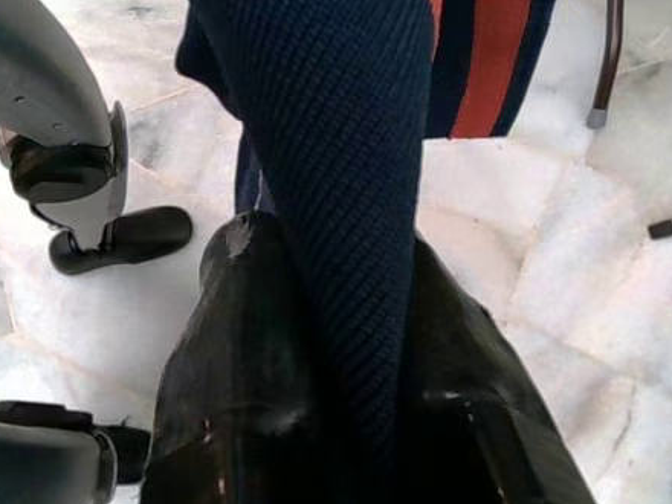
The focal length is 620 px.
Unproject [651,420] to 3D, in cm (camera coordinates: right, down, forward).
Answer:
(43.2, 23.3, 88.7)

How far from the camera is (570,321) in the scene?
904 mm

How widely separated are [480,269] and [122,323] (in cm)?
50.3

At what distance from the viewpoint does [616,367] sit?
2.948 ft

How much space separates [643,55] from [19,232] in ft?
3.263

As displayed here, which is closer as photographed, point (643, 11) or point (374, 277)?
point (374, 277)

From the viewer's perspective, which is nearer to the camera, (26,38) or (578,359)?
(26,38)

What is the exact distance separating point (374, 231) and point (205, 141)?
2.797 ft

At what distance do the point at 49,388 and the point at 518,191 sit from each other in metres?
0.715

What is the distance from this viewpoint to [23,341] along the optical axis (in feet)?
2.515

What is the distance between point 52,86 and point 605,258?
2.671 ft

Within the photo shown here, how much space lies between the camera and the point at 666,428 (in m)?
0.889

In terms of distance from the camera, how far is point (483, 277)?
899 mm

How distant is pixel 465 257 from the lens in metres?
0.903

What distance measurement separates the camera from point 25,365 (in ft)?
2.492

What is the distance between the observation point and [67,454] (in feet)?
1.197

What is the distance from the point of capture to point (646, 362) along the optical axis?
0.908m

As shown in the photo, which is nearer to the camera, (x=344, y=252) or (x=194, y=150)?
(x=344, y=252)

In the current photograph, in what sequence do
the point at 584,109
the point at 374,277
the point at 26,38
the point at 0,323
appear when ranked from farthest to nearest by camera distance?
the point at 584,109, the point at 0,323, the point at 26,38, the point at 374,277

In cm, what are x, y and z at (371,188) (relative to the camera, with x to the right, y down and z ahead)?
(0.3, -0.6, 6.2)

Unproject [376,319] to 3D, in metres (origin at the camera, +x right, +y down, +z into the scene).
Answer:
(0.004, 0.007, 0.061)

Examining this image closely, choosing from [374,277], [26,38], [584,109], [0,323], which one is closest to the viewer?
[374,277]

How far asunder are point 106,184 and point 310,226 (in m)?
0.472
